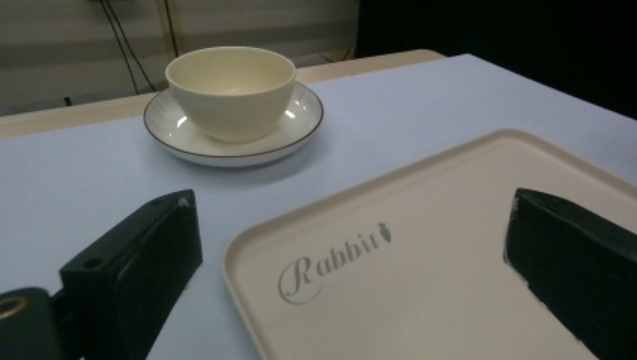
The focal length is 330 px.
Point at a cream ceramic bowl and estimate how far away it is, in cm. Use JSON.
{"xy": [230, 83], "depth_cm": 37.1}
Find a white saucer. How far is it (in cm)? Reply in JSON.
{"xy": [169, 126], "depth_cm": 33.6}
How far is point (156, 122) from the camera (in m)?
0.325
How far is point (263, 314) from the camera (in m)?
0.198
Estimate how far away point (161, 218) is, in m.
0.074
